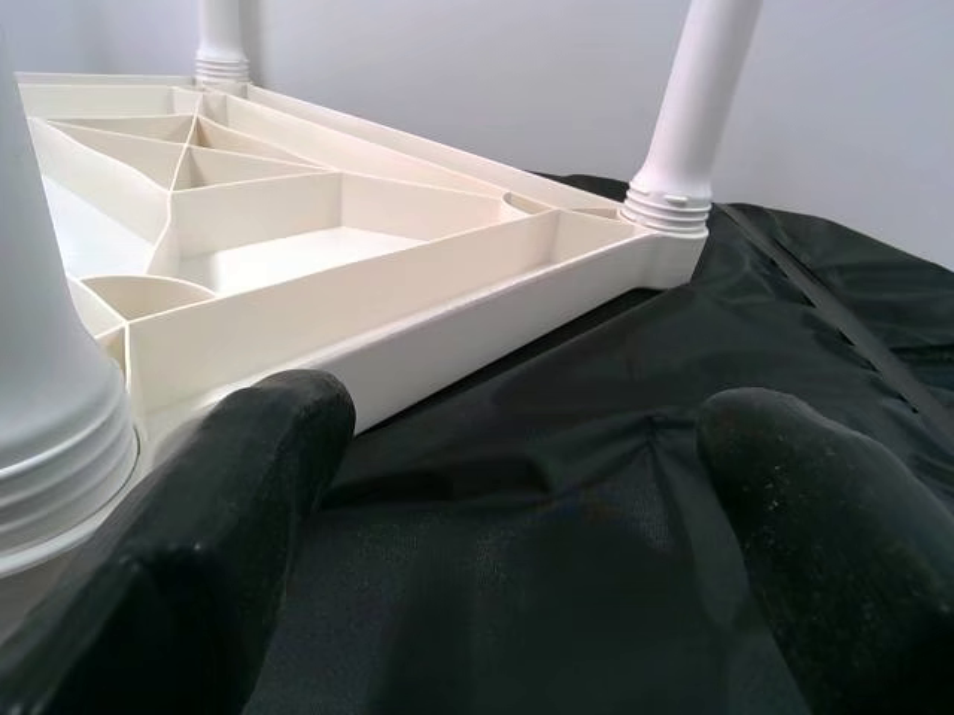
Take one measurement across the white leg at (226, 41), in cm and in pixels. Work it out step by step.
Real size ≈ 3.9 cm
Endpoints: (200, 41), (242, 41)
Size in pixels = 242 − 200 = 42 px
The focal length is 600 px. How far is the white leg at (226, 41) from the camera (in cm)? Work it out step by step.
Depth = focal length × real size ÷ size in pixels = 600 × 3.9 ÷ 42 = 55.7 cm
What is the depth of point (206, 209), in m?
0.31
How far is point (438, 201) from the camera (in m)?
0.37
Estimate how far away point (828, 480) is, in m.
0.07
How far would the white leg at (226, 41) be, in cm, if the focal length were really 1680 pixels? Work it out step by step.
Depth = focal length × real size ÷ size in pixels = 1680 × 3.9 ÷ 42 = 156.0 cm
